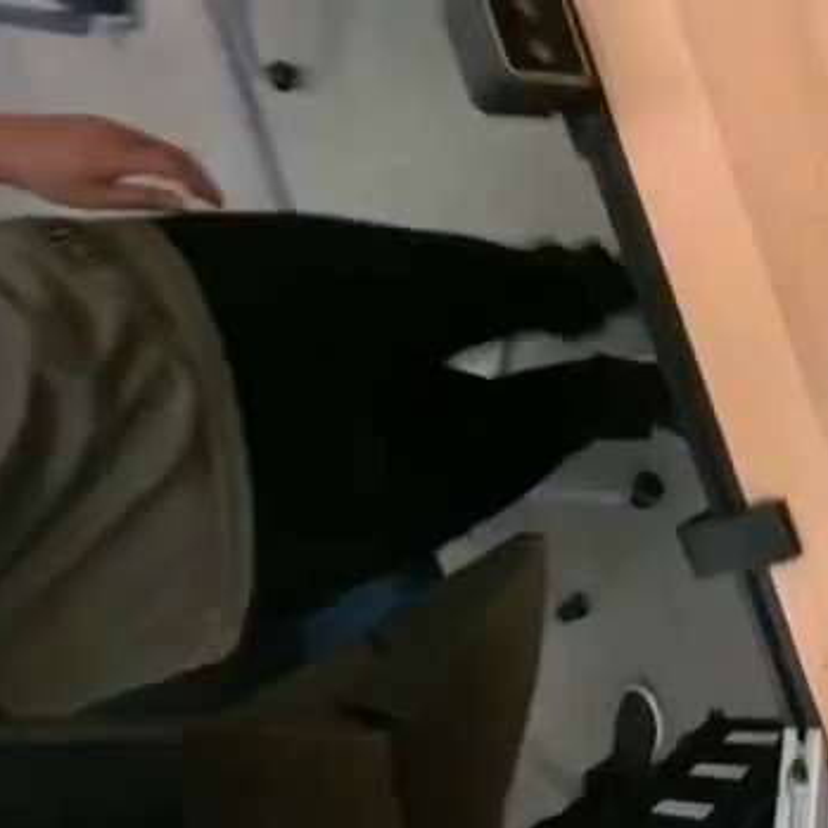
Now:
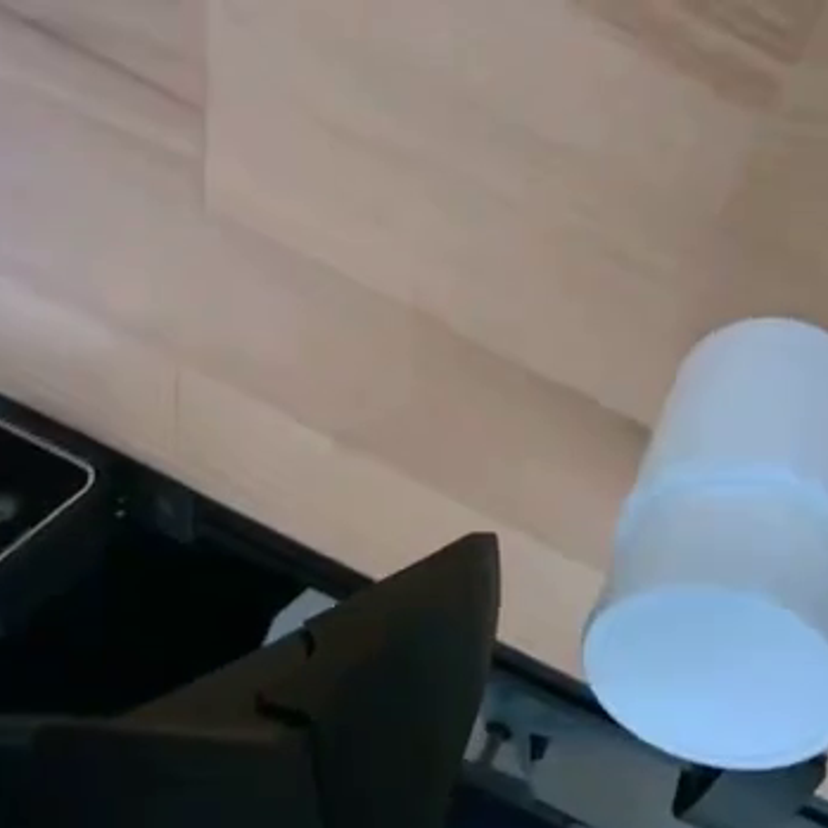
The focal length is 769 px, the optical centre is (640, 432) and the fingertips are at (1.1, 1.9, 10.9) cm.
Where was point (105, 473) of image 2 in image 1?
[591, 82]
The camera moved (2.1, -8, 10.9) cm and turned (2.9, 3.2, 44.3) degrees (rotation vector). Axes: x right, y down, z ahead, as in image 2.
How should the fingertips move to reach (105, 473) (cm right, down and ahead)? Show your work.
In image 1: (591, 82)
Lens distortion: small
Without the rotation = (591, 82) rotated by (-2.9, -3.2, -44.3) degrees = (337, 268)
Parallax in x = 337 - 105 = 232 px
Pixels from centre = 337 - 640 = -303 px
Depth = (focal length * move right - pixels from centre * move ahead) / parallax = (769 * 2.1 - (-303) * 10.9) / 232 = (1614.9 - (-3302.7)) / 232 = 4917.6 / 232 = 21.2 cm
Right of the camera: about -14.9 cm
Down from the camera: about 1.1 cm
Offset = (right, down, depth) - fingertips = (-14.9, 1.1, 21.2) - (1.1, 1.9, 10.9) = (-16.0, -0.8, 10.3) cm
Between the fingers? no
